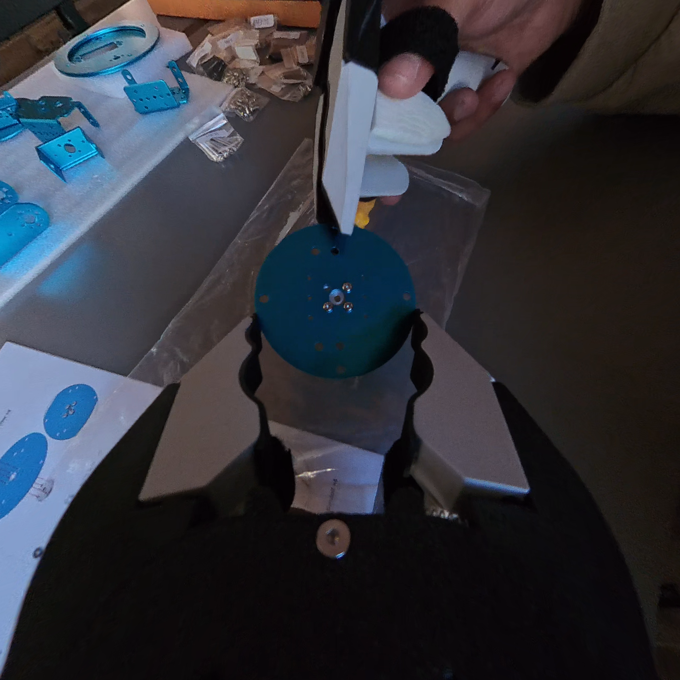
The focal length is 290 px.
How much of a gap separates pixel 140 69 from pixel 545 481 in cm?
49.6

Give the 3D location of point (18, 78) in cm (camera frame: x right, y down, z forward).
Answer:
(-41.7, -34.0, 37.0)

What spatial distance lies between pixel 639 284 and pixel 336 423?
0.208 m

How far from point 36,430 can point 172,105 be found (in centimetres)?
32.1

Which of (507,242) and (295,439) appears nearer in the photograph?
(295,439)

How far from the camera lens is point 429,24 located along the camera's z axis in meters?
0.119

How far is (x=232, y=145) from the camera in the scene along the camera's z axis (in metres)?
0.267

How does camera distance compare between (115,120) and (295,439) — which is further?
(115,120)

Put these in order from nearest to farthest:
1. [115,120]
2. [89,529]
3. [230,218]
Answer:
[89,529], [230,218], [115,120]

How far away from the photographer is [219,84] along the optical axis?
30.8 centimetres

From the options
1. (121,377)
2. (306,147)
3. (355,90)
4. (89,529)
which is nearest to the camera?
(89,529)

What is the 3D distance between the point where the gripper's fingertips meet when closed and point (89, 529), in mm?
120

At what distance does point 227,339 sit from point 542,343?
0.580 feet

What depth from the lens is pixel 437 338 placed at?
11.1 cm

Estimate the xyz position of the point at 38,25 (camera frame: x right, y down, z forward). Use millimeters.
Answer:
(-1264, -1317, 1195)

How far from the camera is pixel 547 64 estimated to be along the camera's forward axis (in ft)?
0.635

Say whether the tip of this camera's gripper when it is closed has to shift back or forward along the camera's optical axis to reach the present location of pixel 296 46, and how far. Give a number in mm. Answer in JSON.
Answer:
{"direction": "forward", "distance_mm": 164}

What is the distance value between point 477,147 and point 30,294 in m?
0.384

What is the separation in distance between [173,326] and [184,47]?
37.2cm

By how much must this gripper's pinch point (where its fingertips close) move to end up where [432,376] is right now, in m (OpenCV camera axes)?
(0.030, 0.026, -0.059)

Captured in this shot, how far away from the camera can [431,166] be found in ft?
0.775

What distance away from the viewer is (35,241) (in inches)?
9.67

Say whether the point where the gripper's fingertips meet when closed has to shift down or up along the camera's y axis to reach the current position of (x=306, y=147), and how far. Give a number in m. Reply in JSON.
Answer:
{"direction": "up", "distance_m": 0.160}

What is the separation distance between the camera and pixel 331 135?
4.91 inches

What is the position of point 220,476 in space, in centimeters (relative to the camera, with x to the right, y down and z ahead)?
(-2.6, 3.0, 6.3)

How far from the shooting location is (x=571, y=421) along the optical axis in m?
0.155

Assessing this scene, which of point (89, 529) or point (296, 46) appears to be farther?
point (296, 46)
